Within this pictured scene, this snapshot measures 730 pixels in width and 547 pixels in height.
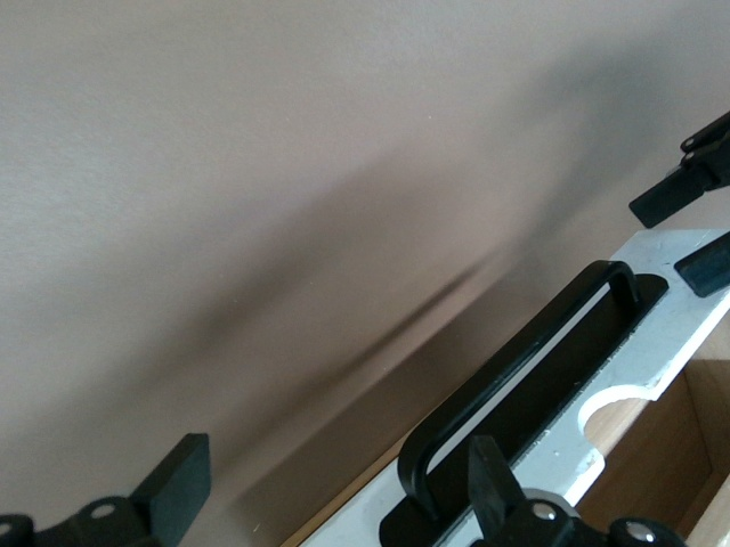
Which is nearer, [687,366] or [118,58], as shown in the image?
[118,58]

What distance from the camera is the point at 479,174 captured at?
1.242ft

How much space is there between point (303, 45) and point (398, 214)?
135mm

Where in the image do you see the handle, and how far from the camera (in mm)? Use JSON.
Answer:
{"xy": [536, 364], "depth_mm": 234}

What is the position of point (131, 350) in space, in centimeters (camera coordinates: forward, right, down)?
(26.0, -14.0, 4.3)

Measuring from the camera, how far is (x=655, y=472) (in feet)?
1.110

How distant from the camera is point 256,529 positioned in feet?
1.020

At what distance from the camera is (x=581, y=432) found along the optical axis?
198 millimetres

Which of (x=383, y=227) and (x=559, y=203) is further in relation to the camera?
(x=559, y=203)

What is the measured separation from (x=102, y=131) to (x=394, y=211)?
0.644ft

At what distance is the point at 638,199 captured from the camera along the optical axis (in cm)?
32.8

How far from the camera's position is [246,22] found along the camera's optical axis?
27.5 centimetres

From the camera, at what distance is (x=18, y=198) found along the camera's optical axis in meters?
0.227

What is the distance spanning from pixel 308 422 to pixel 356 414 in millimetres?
40

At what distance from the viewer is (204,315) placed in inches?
11.01

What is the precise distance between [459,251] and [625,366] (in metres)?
0.179

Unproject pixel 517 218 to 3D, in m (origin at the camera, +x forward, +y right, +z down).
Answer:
(0.407, 0.137, -0.056)

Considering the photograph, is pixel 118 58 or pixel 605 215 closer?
pixel 118 58
